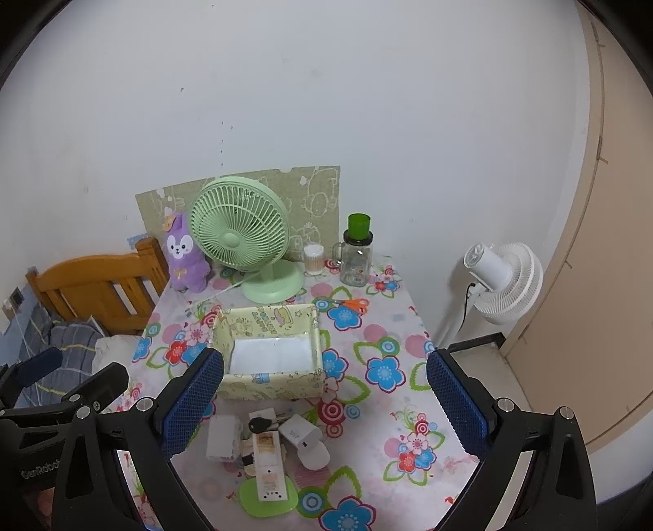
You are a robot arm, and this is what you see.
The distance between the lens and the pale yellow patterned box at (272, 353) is 49.3cm.
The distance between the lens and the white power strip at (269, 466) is 30.0cm.
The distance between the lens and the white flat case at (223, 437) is 32.7cm.
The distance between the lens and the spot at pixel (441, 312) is 102.0cm.
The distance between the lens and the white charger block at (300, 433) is 33.4cm.
